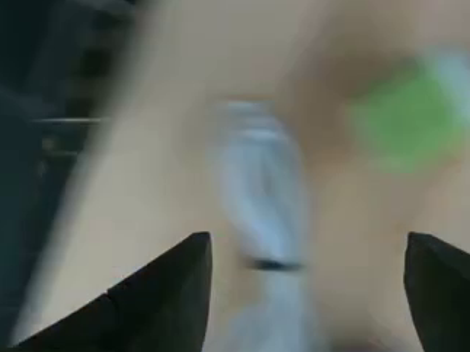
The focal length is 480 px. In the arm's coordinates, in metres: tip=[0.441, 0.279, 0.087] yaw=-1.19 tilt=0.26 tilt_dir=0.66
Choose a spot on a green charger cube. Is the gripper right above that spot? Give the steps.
Green charger cube: pixel (421, 112)
Going straight down, the gripper lands at: (314, 205)
Gap right in the image ≈ 0.039 m
Gap up in the image ≈ 0.036 m
Image right, in the arm's axes = (cos(yaw), sin(yaw)) = (cos(-1.19), sin(-1.19)) = (0.372, -0.928)
Image up, in the arm's axes = (-sin(yaw), cos(yaw)) = (0.928, 0.372)
Move = gap right × image right + gap up × image up = 0.039 × (0.372, -0.928) + 0.036 × (0.928, 0.372) = (0.048, -0.023) m
New position = tip + move = (0.441, 0.279) + (0.048, -0.023) = (0.489, 0.256) m
Distance to move = √(0.048² + (-0.023)²) = 0.053 m
Lined up (within 0.02 m)? 0.053 ≥ 0.02, so no
